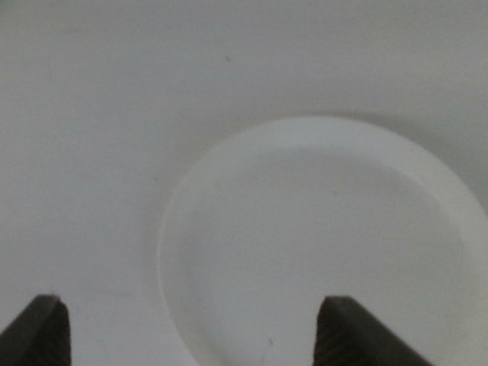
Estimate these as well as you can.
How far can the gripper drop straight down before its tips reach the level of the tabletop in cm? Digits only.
23.9

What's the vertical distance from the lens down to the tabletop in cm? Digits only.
35.6

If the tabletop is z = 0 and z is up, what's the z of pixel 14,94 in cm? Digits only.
0.0

